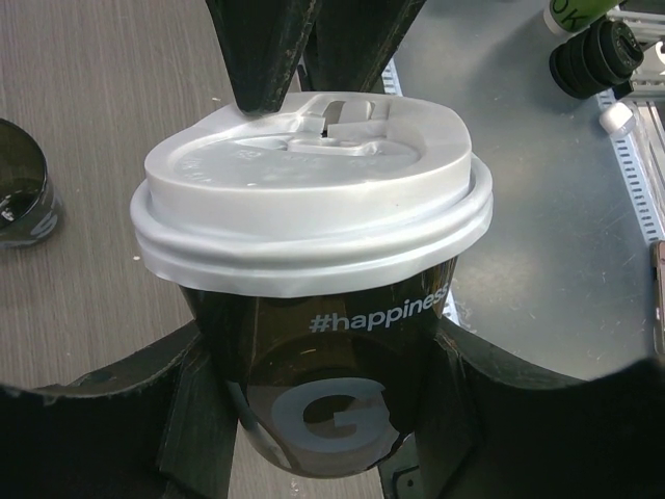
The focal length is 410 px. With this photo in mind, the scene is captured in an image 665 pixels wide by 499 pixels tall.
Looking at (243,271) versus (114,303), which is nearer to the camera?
(243,271)

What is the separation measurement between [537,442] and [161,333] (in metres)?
0.362

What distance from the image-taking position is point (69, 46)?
1.304 ft

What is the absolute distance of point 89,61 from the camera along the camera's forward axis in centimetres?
40.0

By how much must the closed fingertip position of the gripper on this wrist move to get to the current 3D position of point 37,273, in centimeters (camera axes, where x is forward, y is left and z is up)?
(19.6, 24.9, -0.1)

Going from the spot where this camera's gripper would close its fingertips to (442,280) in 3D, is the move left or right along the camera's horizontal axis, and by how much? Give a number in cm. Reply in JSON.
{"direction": "right", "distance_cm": 2.7}

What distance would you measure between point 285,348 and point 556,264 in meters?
0.524

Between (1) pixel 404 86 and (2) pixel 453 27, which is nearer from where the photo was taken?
(1) pixel 404 86

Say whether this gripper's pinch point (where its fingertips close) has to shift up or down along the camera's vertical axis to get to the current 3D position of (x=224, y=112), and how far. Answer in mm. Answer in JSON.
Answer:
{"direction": "up", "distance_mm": 61}

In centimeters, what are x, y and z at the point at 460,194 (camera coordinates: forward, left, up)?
(8.5, -2.7, 1.2)

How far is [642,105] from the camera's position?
0.651m

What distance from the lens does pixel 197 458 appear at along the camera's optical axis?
0.088 meters

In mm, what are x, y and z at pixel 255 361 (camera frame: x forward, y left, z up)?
(90, 17, -24)

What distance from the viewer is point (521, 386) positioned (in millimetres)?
64

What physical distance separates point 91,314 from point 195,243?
0.340 metres

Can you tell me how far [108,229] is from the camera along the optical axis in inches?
14.57

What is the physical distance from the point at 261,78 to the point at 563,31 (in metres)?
0.696

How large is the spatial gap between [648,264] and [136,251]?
0.659 m

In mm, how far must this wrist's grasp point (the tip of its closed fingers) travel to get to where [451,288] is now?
344

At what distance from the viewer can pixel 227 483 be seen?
11.5 cm

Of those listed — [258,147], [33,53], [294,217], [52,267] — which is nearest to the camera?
[294,217]

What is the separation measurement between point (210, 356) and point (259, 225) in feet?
0.141

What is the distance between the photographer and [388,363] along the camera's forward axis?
95 mm

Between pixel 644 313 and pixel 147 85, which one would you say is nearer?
pixel 147 85

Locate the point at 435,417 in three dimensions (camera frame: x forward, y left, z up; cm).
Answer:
(9.9, -2.5, -4.0)

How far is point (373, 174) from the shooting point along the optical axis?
0.078m

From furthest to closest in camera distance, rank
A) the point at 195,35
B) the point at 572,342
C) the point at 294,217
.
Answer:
the point at 572,342 > the point at 195,35 > the point at 294,217
